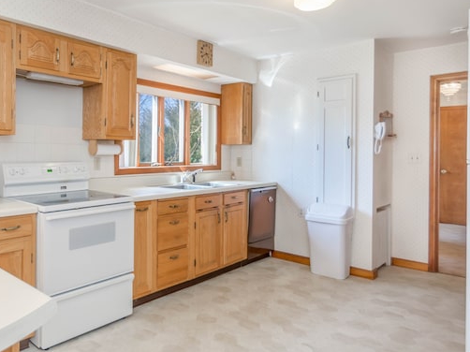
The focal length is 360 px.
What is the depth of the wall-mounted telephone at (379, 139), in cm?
362.9
